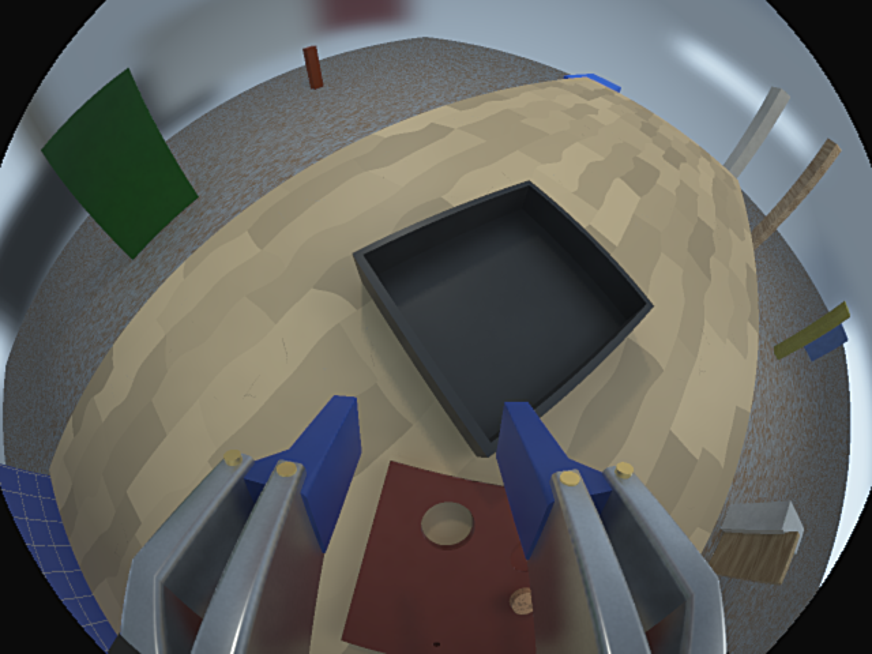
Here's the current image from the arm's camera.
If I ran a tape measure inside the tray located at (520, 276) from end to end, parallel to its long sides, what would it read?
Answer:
16 centimeters
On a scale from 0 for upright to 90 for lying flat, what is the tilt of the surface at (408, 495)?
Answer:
90°
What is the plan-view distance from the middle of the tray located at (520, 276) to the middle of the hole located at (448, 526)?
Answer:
16 centimeters
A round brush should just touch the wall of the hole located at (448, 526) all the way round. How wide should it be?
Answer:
3 centimeters
